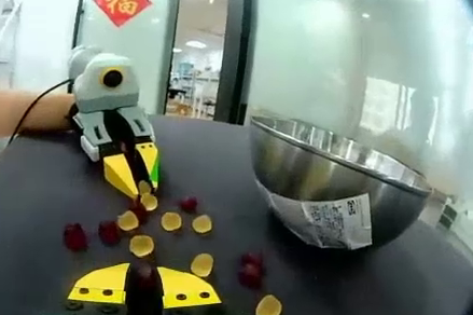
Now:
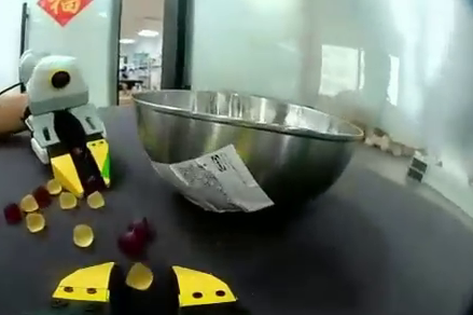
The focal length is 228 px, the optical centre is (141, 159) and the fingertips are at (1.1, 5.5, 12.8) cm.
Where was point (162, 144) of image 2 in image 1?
[282, 175]
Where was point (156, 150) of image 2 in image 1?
[274, 180]
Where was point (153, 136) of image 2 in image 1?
[273, 166]
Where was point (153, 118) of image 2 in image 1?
[277, 147]
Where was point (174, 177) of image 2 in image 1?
[296, 211]
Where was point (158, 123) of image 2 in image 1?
[282, 153]
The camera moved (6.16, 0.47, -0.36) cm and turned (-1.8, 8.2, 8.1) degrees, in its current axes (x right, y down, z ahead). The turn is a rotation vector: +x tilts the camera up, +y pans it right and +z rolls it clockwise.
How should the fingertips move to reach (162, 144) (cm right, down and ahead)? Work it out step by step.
Match in image 1: (282, 175)
Lens distortion: too large to triangulate
Estimated depth ≈ 13.9 cm
Right of the camera = (x - centre x) × depth / focal length = (162 - 141) × 13.9 / 228 = 1.3 cm
Down from the camera = (y - centre y) × depth / focal length = (144 - 159) × 13.9 / 228 = -0.9 cm
Offset = (right, down, depth) - fingertips = (1.3, -0.9, 13.9) - (1.1, 5.5, 12.8) = (0.2, -6.4, 1.1) cm
Between the fingers? no
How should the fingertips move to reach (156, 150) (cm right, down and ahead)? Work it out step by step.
Match in image 1: (274, 180)
Lens distortion: too large to triangulate
Estimated depth ≈ 14.9 cm
Right of the camera = (x - centre x) × depth / focal length = (156 - 141) × 14.9 / 228 = 1.0 cm
Down from the camera = (y - centre y) × depth / focal length = (150 - 159) × 14.9 / 228 = -0.6 cm
Offset = (right, down, depth) - fingertips = (1.0, -0.6, 14.9) - (1.1, 5.5, 12.8) = (-0.1, -6.1, 2.1) cm
Between the fingers? no
